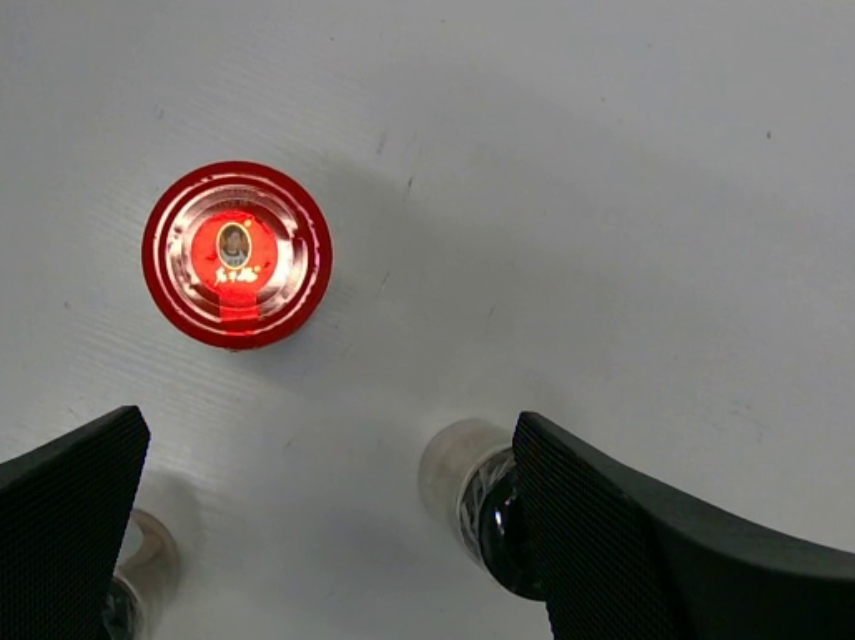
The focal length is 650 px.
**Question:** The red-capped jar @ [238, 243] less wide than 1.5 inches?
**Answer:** No

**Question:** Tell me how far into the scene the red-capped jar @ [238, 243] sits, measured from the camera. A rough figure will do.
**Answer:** Around 0.23 metres

